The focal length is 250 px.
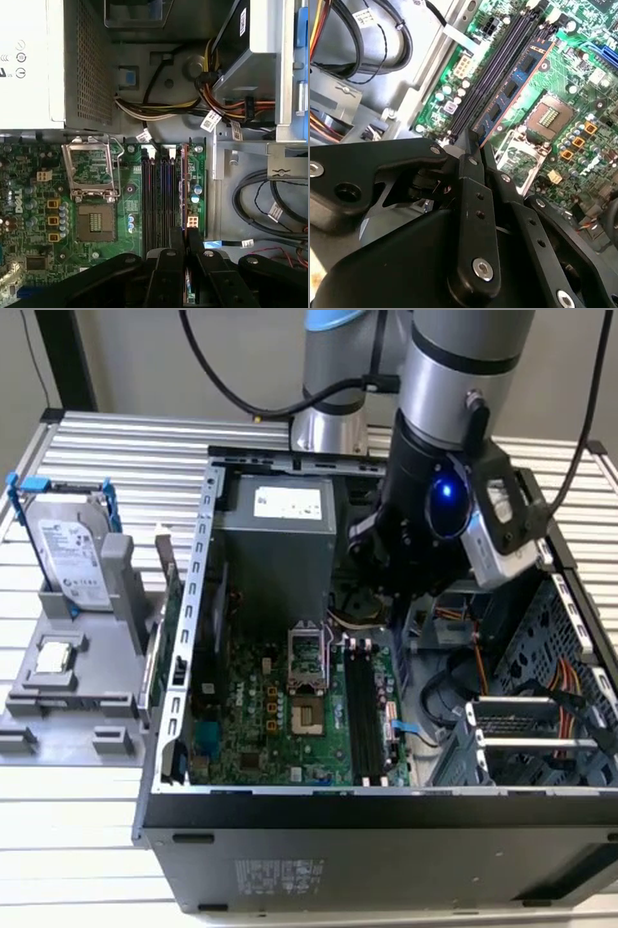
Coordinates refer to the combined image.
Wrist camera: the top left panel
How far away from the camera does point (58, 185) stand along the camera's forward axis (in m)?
0.28

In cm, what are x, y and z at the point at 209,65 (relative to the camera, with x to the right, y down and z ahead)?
(5.1, -8.1, 23.1)

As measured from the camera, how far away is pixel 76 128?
0.485 ft

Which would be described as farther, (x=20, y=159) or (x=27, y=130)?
(x=20, y=159)

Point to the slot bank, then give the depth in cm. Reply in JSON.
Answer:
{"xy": [160, 199], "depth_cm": 26.8}

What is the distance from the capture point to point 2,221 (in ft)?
0.91

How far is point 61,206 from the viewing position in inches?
10.67

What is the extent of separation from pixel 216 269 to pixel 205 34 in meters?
0.21

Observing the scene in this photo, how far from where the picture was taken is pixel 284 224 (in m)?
0.28

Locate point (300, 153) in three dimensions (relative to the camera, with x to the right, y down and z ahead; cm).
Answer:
(13.3, 0.0, 22.2)

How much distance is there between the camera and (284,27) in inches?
4.53

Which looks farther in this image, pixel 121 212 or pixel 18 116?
pixel 121 212

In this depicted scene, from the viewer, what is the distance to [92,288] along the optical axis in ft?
0.29

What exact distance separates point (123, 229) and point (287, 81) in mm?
222

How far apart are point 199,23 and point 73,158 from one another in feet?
0.59

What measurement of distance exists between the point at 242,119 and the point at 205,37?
9.0 centimetres

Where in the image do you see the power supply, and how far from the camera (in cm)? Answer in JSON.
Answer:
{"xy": [13, 63], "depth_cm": 12.9}

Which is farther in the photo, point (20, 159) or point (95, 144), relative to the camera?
point (20, 159)

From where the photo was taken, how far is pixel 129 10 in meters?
0.13
